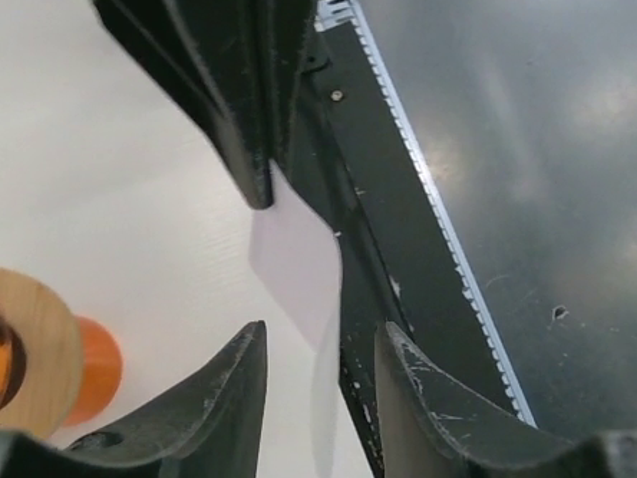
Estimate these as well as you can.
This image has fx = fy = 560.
Q1. So how much further back is pixel column 313, row 462 than the thin coffee filter at column 293, row 263, then, in cm?
A1. Pixel column 313, row 462 sits 25.1 cm further back.

Q2. How far from the camera would you say pixel column 271, row 16 is, in cm?
A2. Its depth is about 13.9 cm.

Q3. Determine the distance from the thin coffee filter at column 293, row 263 to pixel column 313, row 462. (in cm)
A3. About 30.5 cm.

Q4. Work out how far pixel column 396, row 411 is from the camera's viewpoint. (in cm)
A4. Estimated at 10.8 cm.

Q5. In this photo, does pixel column 217, row 332 lie less than 20 cm from the point the shot was taken from? (yes/no)
A5. no

Q6. Compute the depth of pixel column 233, row 187 in camera coordinates. (in cm)
A6. Maybe 50.2 cm.

